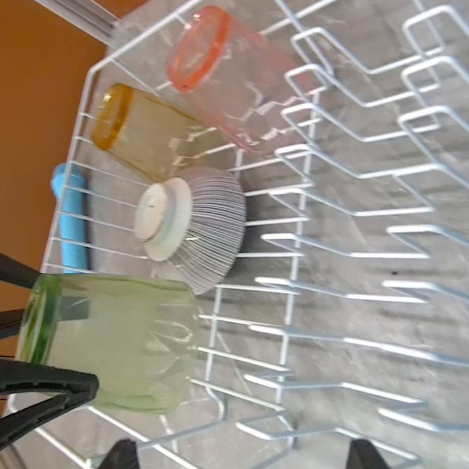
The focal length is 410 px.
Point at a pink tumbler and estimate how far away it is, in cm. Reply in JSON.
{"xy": [228, 66], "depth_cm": 29.0}
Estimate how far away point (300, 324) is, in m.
0.316
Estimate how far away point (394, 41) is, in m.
0.321
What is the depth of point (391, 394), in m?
0.248
